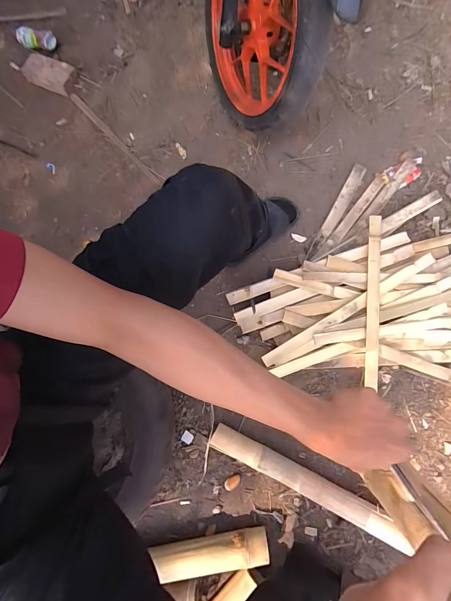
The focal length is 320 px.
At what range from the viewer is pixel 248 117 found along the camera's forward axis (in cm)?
93.1

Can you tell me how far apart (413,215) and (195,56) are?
35.38 inches

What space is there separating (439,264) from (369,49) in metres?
0.78

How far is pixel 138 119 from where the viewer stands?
1060mm

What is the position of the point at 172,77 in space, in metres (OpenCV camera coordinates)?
(-0.186, -0.779, 1.135)

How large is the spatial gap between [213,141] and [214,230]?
28.76 inches

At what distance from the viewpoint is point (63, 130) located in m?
1.09

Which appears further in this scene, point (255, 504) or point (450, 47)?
point (450, 47)

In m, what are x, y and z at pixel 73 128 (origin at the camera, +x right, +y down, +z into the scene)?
(-0.508, -0.575, 1.084)

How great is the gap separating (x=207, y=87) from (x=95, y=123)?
1.285 feet

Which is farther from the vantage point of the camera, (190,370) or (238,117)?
(238,117)

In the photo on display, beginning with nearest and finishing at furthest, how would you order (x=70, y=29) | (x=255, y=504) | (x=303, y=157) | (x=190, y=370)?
(x=190, y=370)
(x=255, y=504)
(x=303, y=157)
(x=70, y=29)

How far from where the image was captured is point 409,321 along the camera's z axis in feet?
2.86

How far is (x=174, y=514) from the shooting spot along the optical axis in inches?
33.56

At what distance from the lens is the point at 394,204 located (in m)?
0.97

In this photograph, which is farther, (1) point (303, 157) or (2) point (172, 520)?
(1) point (303, 157)

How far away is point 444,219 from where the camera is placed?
0.96 m

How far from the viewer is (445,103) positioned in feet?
3.42

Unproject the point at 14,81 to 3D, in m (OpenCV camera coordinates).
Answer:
(-0.740, -0.767, 1.135)

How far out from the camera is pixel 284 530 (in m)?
0.81

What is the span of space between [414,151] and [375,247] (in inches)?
14.94

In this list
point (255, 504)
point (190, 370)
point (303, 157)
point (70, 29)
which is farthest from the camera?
point (70, 29)

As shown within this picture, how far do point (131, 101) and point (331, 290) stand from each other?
89.2cm
